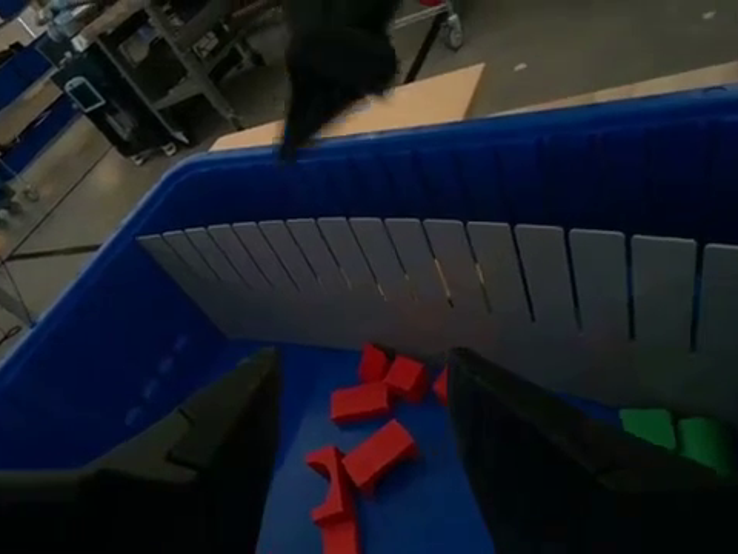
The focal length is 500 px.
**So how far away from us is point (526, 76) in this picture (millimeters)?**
2170 mm

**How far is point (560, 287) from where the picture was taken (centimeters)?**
33.7 cm

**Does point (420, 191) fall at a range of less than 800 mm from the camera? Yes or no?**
yes

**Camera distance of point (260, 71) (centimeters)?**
385.5 cm

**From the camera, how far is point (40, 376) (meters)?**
0.424 m

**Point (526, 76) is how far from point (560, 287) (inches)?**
82.4 in

